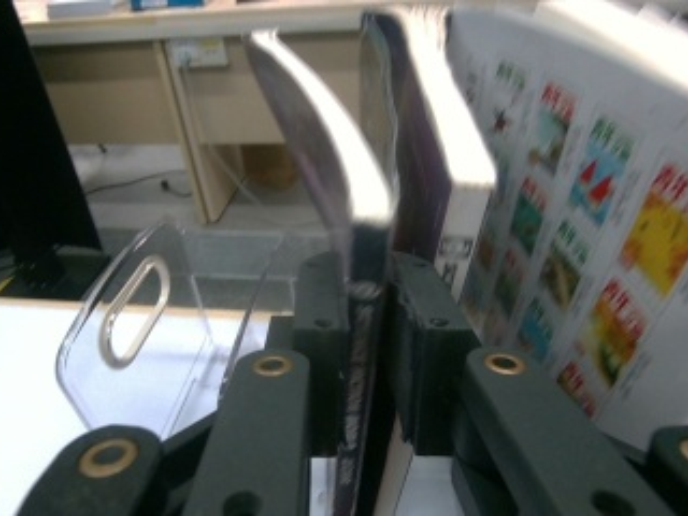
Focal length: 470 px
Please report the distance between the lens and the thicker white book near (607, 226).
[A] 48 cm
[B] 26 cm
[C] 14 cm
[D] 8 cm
C

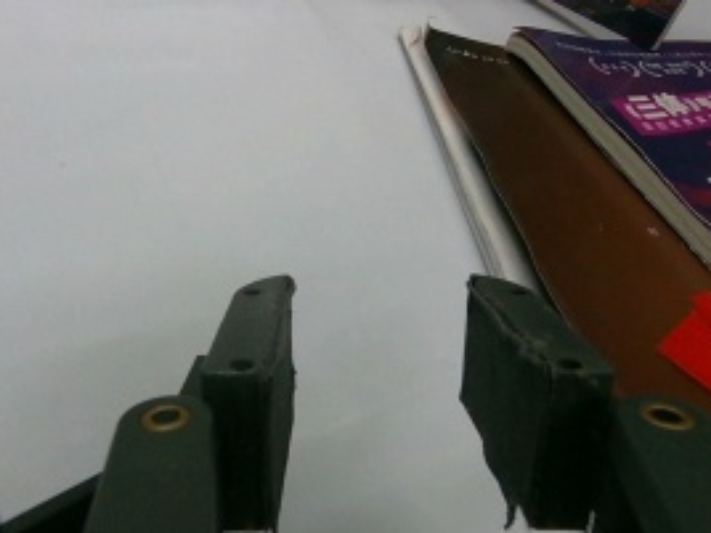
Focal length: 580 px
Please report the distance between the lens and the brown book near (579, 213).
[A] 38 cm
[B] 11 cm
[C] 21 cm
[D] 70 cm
C

